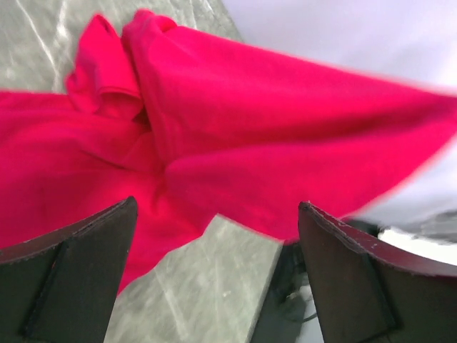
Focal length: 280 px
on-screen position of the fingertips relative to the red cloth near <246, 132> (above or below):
Below.
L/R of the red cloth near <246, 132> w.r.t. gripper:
Right.
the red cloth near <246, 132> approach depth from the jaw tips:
0.07 meters.
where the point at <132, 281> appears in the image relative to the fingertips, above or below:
Below.
